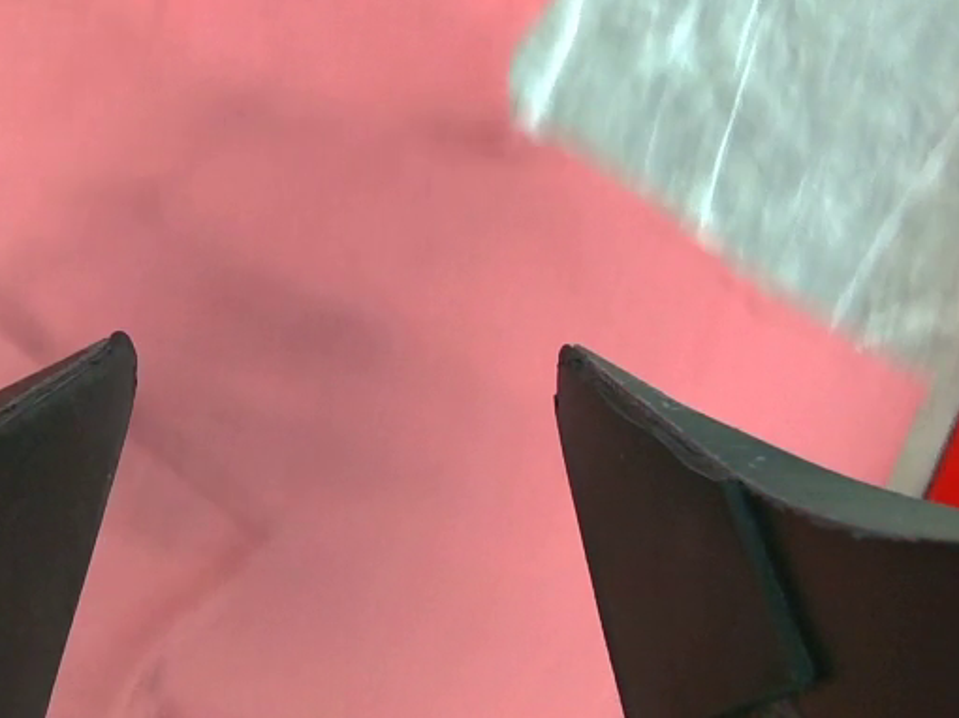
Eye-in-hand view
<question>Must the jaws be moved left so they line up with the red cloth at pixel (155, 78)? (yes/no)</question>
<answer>Yes</answer>
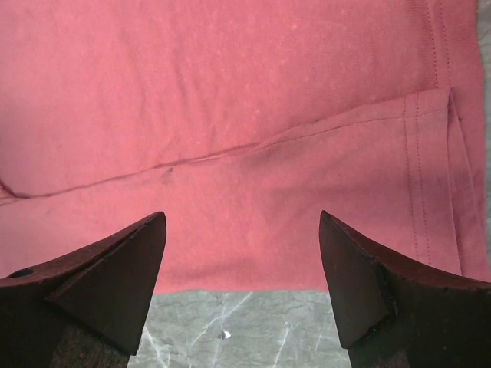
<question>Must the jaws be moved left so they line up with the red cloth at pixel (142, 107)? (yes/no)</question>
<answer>Yes</answer>
